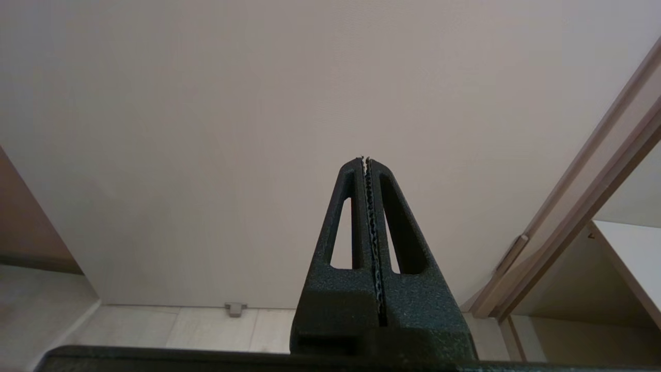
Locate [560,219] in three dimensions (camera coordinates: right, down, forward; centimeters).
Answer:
(44.0, 6.3, 63.2)

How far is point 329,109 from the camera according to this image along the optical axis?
1.667 feet

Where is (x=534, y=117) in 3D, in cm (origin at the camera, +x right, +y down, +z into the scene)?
(30.5, -10.4, 49.6)

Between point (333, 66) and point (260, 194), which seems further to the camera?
point (260, 194)

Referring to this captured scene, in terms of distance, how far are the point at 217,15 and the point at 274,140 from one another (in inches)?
7.62

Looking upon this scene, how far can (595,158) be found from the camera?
1.758ft

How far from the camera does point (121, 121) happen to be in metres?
0.515

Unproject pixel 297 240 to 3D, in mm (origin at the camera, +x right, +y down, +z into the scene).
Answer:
(-72, 113, 703)

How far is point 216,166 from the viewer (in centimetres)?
57.3

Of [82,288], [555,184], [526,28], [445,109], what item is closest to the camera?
[526,28]

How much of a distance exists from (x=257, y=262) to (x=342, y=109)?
41.9 centimetres

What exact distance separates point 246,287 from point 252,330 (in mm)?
120

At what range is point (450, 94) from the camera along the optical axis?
0.481 m

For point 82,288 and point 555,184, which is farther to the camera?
point 82,288

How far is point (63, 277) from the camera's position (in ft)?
2.953

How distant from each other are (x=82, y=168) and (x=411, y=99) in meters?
0.562

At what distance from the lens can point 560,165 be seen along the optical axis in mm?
570

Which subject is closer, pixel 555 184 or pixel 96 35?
pixel 96 35

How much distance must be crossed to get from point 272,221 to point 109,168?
0.300 meters

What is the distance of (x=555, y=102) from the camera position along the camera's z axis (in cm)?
47.5

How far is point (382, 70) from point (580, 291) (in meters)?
0.650

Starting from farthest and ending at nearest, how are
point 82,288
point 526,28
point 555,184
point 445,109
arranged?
point 82,288, point 555,184, point 445,109, point 526,28

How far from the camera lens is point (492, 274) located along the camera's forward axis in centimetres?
78.7
